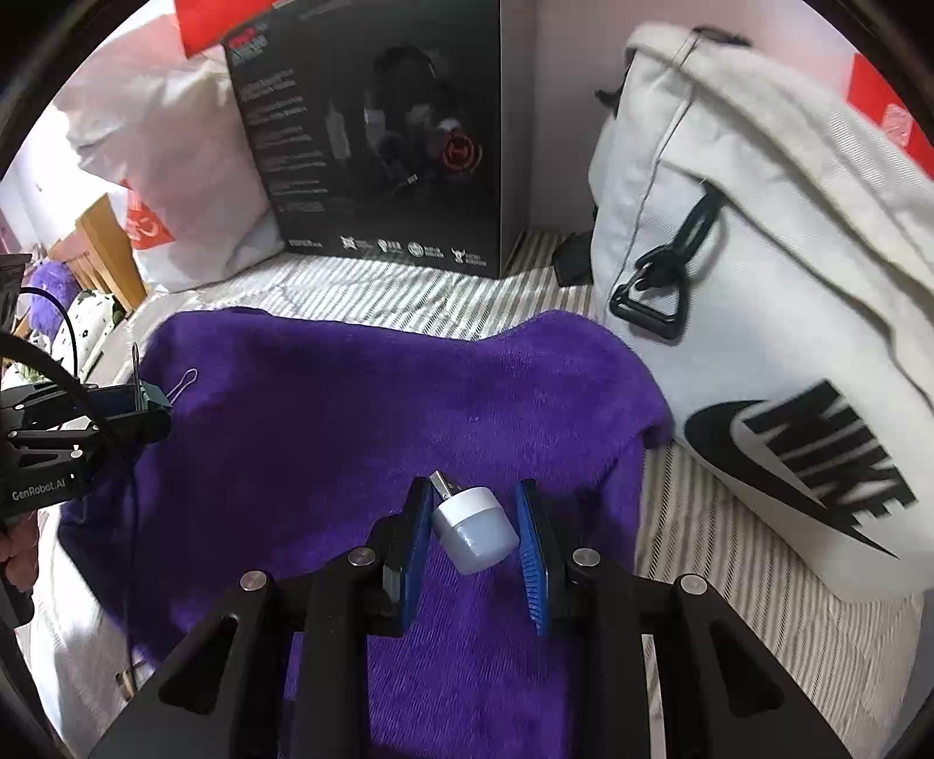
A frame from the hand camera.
Where in the image can you see the small white USB lamp? [476, 528]
